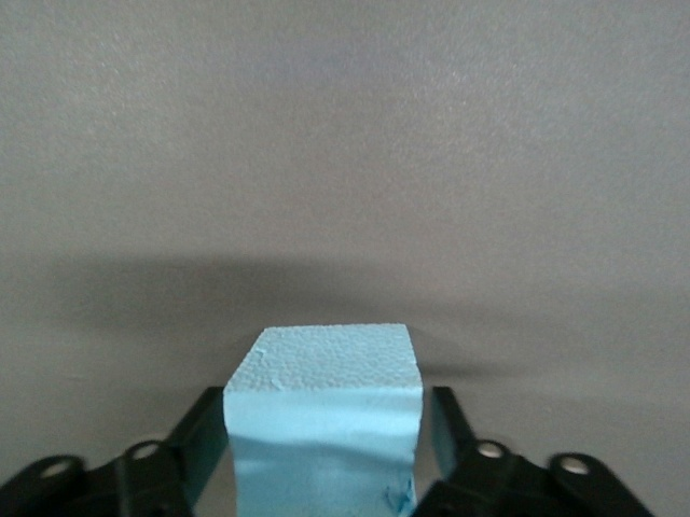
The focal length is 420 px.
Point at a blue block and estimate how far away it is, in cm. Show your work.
Location: (321, 401)
Endpoints: (225, 420), (419, 420)
Apparent size = 419 - 225 = 194 px
Real size ≈ 5.7 cm
Depth = focal length · real size / apparent size = 420 · 5.7 / 194 = 12.3 cm
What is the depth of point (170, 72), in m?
0.162
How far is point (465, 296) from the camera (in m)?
0.173
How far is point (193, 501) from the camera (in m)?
0.124
